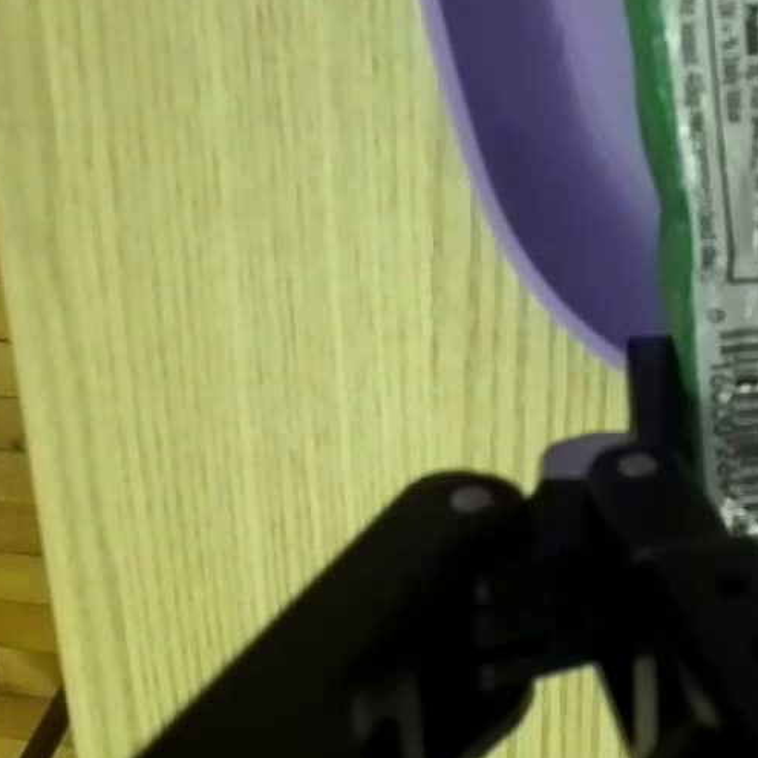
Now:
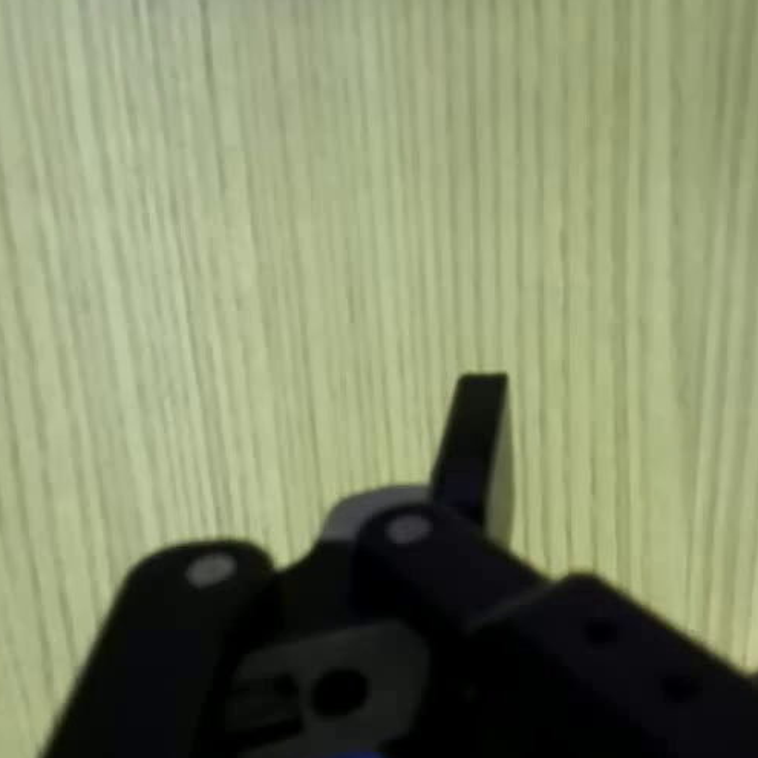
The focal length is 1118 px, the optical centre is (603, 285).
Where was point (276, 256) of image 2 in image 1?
out of view
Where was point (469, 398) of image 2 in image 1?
on the gripper
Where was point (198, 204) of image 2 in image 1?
hidden
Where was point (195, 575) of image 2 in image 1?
on the gripper
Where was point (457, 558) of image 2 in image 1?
on the gripper
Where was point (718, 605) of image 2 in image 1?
out of view
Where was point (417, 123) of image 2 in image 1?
out of view
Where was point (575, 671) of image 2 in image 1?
on the gripper
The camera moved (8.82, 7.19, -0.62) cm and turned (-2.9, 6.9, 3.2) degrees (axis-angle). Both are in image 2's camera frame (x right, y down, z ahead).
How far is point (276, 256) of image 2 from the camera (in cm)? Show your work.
In image 1: out of view, so can't triangulate
Depth ≈ 25.4 cm
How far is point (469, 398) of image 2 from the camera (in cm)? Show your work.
In image 1: it moves with the camera, so can't triangulate
Depth ≈ 14.7 cm
